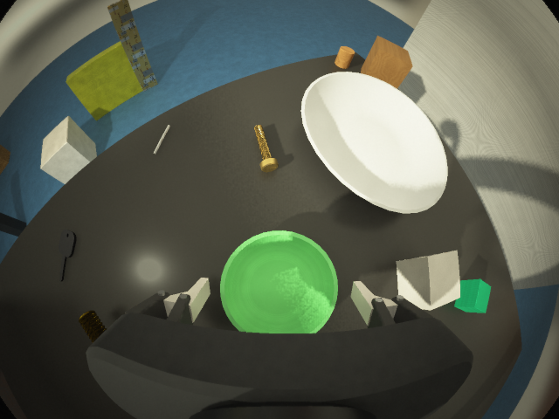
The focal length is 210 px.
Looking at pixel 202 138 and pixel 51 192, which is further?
pixel 51 192

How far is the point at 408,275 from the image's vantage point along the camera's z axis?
0.151 metres

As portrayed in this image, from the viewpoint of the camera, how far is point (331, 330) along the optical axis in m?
0.148

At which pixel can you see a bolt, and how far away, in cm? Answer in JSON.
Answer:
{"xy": [267, 161], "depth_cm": 16.8}

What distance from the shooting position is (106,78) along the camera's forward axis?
0.840m

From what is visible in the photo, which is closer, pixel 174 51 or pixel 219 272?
pixel 219 272

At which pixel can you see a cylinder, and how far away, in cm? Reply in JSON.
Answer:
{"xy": [344, 57], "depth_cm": 22.6}

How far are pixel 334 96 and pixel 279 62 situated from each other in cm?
151.8

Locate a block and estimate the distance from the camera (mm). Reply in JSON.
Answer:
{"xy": [430, 279], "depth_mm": 125}

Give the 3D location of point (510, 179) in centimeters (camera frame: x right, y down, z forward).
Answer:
(51.0, -6.6, 25.3)

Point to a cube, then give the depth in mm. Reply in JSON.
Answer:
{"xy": [473, 296], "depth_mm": 141}

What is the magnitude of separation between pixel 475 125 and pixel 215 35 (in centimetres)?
210.8

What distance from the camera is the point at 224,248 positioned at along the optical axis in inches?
6.27

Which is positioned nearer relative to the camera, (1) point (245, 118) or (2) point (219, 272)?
(2) point (219, 272)

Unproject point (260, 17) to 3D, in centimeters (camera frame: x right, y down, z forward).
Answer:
(-20.5, -209.8, 160.4)

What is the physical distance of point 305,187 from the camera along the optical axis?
182 mm

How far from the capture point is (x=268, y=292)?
0.490 feet

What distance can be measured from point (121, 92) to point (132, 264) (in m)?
1.585

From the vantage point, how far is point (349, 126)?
0.205m

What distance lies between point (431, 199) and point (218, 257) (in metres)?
0.196

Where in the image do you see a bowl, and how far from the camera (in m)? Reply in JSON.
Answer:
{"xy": [279, 285], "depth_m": 0.152}

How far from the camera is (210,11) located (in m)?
1.620
